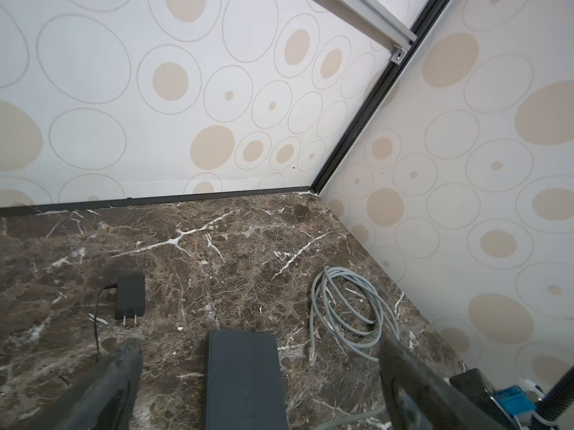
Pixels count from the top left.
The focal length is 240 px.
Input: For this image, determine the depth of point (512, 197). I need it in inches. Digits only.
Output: 21.9
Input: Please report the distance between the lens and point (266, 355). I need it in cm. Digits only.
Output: 34.1
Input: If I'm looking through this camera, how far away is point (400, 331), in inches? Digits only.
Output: 21.5
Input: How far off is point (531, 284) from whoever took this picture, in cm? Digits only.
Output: 55.4
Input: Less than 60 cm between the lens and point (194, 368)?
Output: yes
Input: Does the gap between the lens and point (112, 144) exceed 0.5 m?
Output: no
